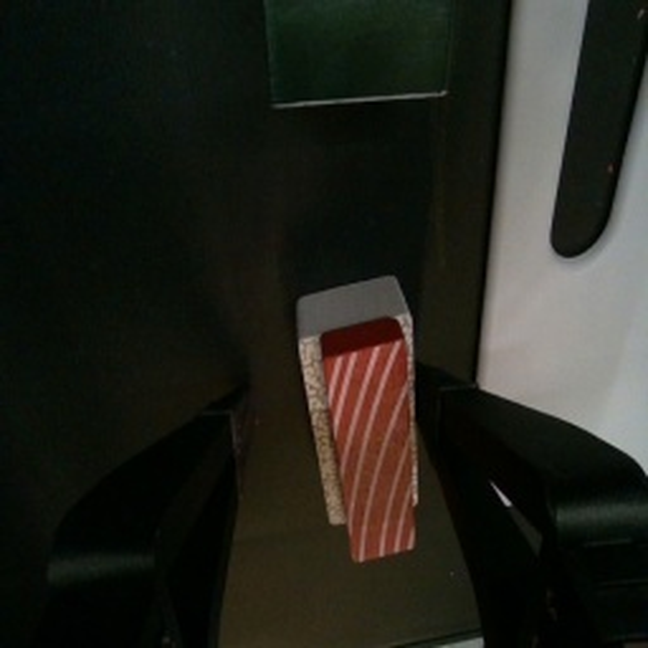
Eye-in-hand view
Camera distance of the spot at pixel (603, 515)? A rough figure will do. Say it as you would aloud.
seven centimetres

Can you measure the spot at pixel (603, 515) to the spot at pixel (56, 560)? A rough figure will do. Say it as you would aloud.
ten centimetres

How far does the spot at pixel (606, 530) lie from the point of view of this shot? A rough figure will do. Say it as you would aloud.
seven centimetres

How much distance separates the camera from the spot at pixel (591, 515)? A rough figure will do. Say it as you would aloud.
seven centimetres

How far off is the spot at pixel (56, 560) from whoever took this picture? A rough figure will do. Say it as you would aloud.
seven centimetres

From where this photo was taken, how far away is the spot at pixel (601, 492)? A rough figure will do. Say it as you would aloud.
seven centimetres

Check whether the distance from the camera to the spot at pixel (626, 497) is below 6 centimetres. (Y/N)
N

